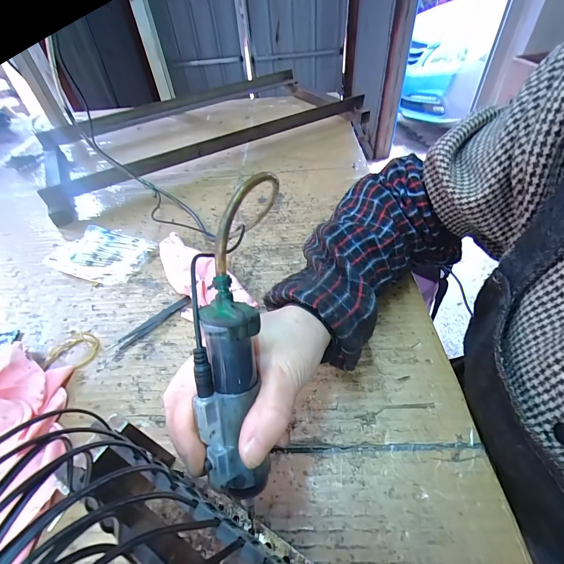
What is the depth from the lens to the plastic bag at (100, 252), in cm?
40.2
